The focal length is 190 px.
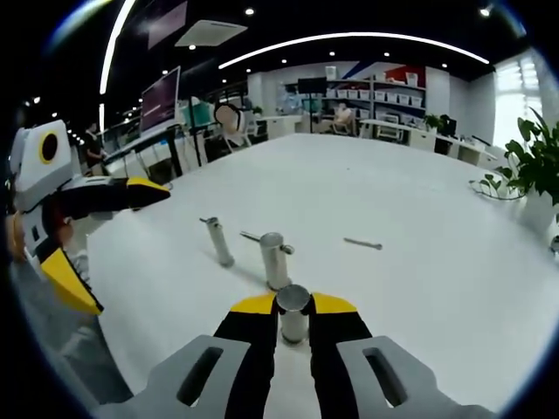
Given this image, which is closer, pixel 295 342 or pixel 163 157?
pixel 295 342

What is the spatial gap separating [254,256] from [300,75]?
20.356ft

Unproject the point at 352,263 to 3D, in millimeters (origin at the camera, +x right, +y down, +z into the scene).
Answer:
(73, 57, 198)

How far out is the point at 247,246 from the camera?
0.768 ft

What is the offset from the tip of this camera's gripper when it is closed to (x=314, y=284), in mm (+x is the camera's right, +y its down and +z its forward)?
(22, 11, 53)

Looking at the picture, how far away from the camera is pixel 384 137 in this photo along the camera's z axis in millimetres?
3372

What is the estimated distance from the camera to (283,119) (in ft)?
10.303

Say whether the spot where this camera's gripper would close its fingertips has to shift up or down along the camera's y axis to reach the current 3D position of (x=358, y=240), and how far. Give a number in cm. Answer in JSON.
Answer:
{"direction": "up", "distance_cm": 2.6}

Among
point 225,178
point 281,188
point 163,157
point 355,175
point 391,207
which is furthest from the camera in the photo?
point 163,157

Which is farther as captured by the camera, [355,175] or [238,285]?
[355,175]

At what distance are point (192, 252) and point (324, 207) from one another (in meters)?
0.217

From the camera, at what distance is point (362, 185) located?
37.6cm

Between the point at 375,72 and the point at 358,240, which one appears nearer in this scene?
the point at 358,240

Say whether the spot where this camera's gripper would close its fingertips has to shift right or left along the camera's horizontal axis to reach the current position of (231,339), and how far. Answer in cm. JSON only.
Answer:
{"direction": "left", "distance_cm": 2.6}

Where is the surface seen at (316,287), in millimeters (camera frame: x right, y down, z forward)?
(28, 75, 175)

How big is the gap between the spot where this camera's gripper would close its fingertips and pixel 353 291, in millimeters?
74

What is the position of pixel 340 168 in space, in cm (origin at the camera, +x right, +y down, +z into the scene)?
(13.6, -11.8, 46.9)

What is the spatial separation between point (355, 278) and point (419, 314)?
84 mm

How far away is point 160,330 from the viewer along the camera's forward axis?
123 mm

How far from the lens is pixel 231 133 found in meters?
2.099

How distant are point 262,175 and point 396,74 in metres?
5.451

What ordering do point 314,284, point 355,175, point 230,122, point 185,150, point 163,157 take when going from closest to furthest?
point 314,284
point 355,175
point 163,157
point 185,150
point 230,122

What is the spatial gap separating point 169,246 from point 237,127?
221.2 cm

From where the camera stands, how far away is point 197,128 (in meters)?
1.620

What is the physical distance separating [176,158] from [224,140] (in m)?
1.594

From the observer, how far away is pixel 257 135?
3.622 m

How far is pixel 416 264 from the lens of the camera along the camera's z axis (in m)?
0.181
